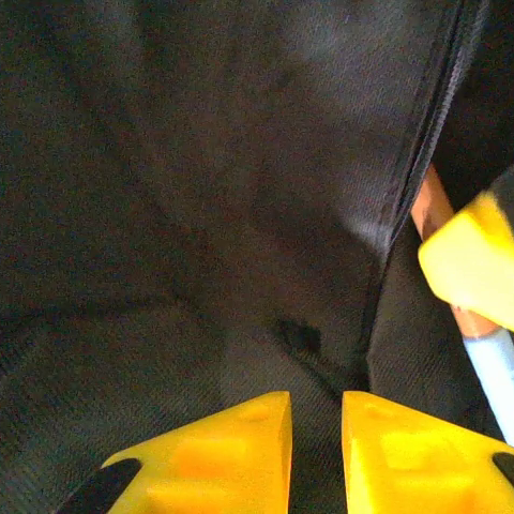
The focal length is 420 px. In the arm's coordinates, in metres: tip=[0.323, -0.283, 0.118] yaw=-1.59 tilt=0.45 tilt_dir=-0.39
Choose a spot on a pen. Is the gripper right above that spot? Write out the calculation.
Pen: pixel (508, 392)
Where the gripper would land: (300, 376)
Offset right in the picture: about 0.058 m
Offset up in the picture: about -0.005 m
Picture right, in the arm's axes = (cos(yaw), sin(yaw)) = (cos(-1.59), sin(-1.59)) = (-0.019, -1.000)
Picture up, in the arm's axes = (-sin(yaw), cos(yaw)) = (1.000, -0.019)
Move = offset right * picture right + offset up * picture up = 0.058 * (-0.019, -1.000) + (-0.005) * (1.000, -0.019) = (-0.006, -0.058) m
Target = tip + move = (0.323, -0.283) + (-0.006, -0.058) = (0.317, -0.341) m
Distance to move = sqrt((-0.006)^2 + (-0.058)^2) = 0.058 m
Lined up (within 0.02 m)? 0.058 >= 0.02, so no
